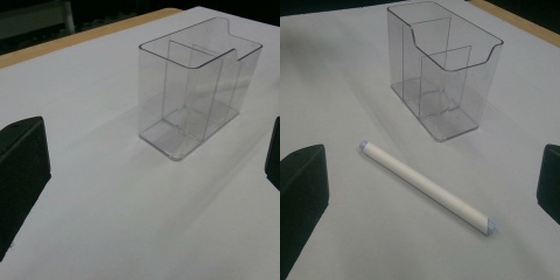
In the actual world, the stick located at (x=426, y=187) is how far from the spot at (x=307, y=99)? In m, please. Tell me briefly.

Best guess: 0.200m.

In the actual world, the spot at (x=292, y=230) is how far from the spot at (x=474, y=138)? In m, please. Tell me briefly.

Best guess: 0.241m.

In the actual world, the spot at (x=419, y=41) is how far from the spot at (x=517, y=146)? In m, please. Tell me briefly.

Best guess: 0.171m.

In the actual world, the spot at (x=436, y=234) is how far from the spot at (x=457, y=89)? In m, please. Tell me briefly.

Best guess: 0.129m.

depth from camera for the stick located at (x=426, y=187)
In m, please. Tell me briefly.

About 0.225m from the camera.

